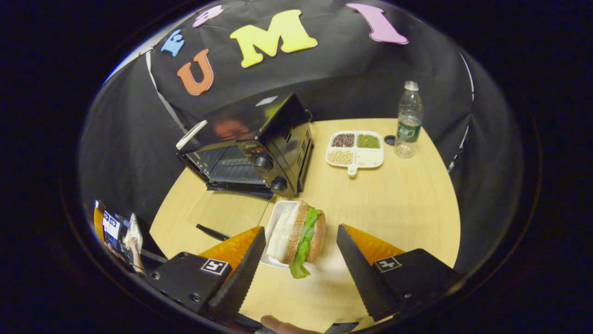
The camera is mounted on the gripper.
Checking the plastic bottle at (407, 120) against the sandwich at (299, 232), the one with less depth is the sandwich.
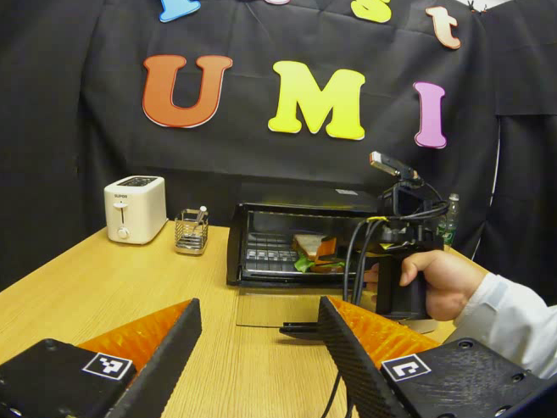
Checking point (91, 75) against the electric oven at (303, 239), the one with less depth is the electric oven at (303, 239).
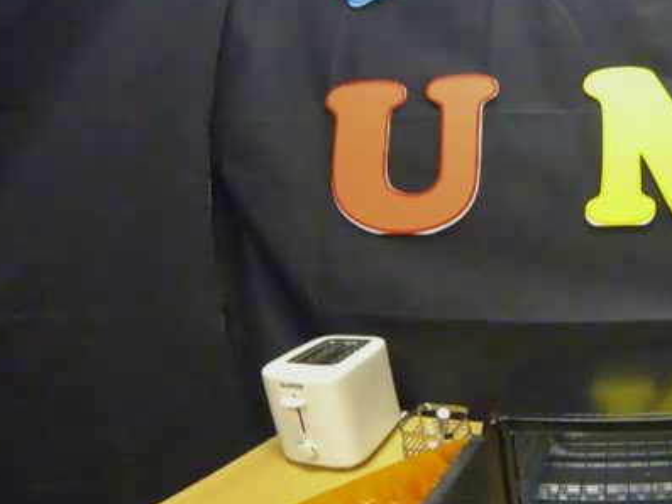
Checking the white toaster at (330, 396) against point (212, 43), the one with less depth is the white toaster at (330, 396).
